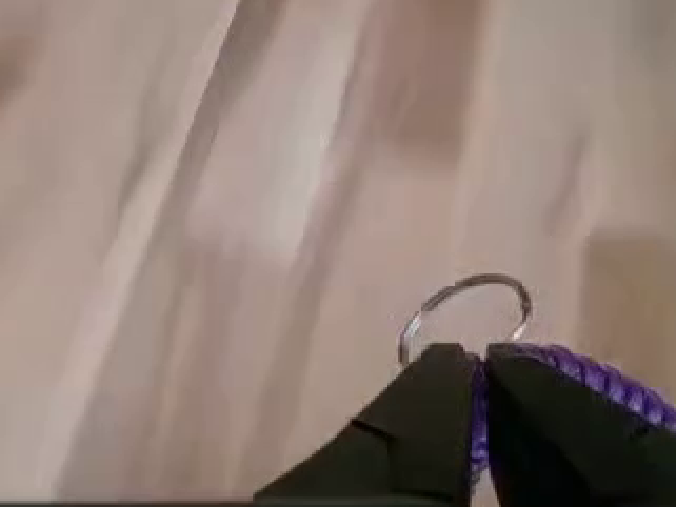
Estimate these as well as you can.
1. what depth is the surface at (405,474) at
The depth of the surface at (405,474) is 62 mm.
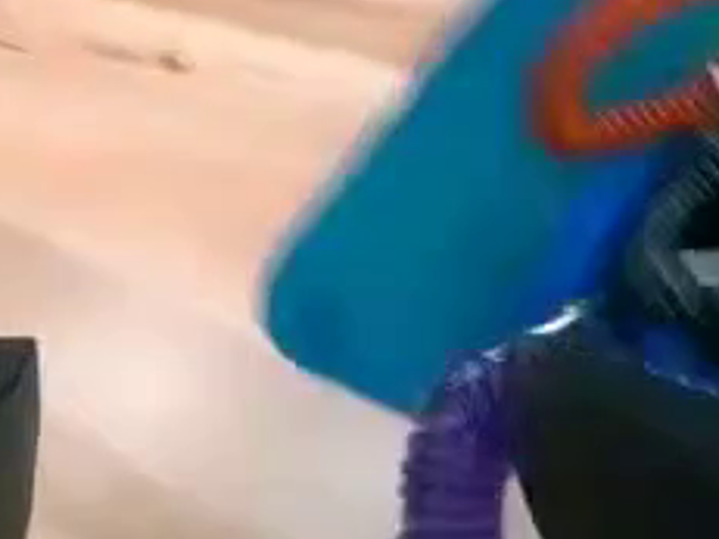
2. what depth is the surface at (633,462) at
The depth of the surface at (633,462) is 90 mm.
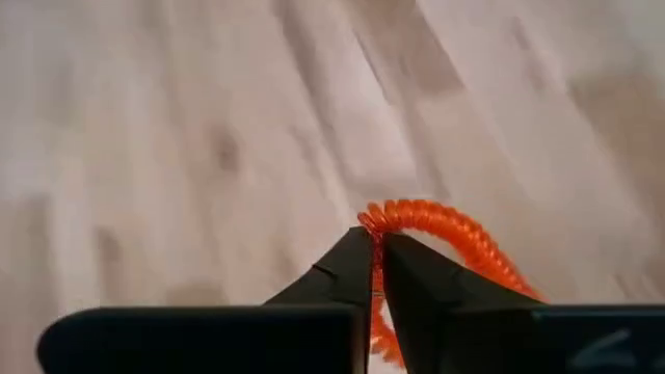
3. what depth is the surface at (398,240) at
The depth of the surface at (398,240) is 93 mm.
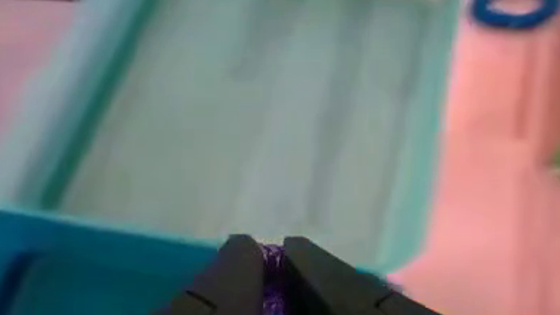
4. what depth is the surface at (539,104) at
The depth of the surface at (539,104) is 323 mm.
